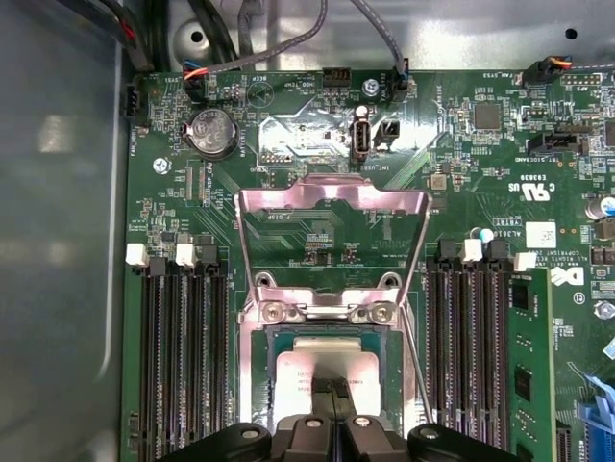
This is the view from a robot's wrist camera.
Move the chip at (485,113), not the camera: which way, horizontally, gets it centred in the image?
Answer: left
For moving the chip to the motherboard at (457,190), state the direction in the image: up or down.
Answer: down
